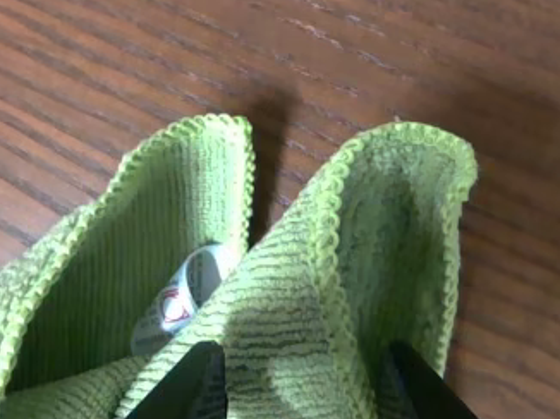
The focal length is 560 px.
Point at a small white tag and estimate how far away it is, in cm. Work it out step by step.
Pixel: (208, 263)
Opposite edges: (135, 354), (224, 246)
Span in pixels = sqrt((224 - 135)**2 + (354 - 246)**2) = 140 px
Physical span ~ 3.3 cm
Depth = focal length * physical span / span in pixels = 560 * 3.3 / 140 = 13.2 cm
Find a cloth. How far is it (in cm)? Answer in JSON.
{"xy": [358, 241], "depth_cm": 10.6}
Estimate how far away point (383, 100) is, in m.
0.14
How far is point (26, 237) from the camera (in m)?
0.15
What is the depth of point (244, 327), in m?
0.10
